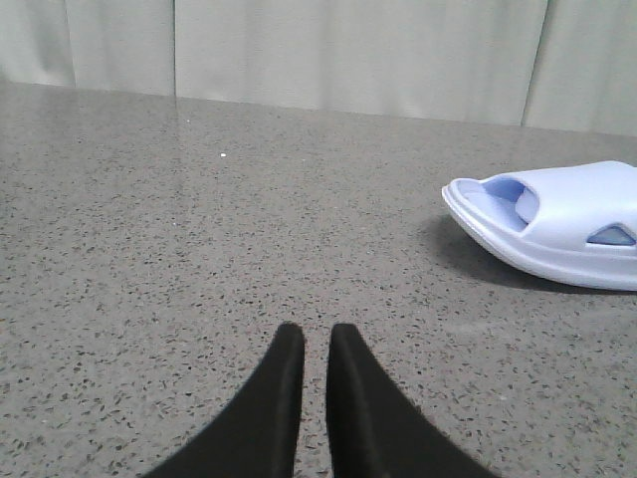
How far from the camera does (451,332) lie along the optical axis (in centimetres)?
24.8

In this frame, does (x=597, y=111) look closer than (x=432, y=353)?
No

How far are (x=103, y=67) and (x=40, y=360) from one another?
47.6cm

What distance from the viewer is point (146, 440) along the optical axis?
17.9cm

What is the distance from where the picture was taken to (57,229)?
0.999ft

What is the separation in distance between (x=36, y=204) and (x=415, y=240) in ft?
0.83

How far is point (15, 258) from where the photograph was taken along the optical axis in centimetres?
27.2

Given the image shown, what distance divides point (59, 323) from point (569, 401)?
0.23 m

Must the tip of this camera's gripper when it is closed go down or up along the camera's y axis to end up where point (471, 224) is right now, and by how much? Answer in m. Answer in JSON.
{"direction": "up", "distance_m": 0.030}

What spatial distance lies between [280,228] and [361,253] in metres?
0.06

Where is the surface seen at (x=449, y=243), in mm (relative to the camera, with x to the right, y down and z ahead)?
(88, 16, 331)

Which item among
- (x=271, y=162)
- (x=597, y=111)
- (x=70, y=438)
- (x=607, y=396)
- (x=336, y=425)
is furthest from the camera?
(x=597, y=111)

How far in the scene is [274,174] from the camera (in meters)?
0.41

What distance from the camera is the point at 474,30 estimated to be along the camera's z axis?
1.921 ft

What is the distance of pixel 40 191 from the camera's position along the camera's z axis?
34.8 cm

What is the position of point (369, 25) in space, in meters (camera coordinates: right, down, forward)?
(0.060, -0.230, 0.584)

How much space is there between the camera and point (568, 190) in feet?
0.95

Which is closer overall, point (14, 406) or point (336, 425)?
point (336, 425)

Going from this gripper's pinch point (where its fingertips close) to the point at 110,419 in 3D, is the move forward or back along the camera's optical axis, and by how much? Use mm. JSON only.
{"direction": "forward", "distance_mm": 69}

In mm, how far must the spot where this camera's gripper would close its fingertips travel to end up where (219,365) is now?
111

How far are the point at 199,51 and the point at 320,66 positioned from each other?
145 millimetres

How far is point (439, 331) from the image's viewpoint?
0.25 meters

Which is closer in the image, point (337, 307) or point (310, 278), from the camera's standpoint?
point (337, 307)

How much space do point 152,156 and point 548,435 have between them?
0.36 meters

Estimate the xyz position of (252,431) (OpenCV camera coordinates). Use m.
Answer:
(-0.009, 0.030, 0.070)

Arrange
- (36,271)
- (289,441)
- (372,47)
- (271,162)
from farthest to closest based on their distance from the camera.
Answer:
(372,47), (271,162), (36,271), (289,441)

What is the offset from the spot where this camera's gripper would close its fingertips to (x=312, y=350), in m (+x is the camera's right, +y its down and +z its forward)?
(-0.003, 0.028, 0.112)
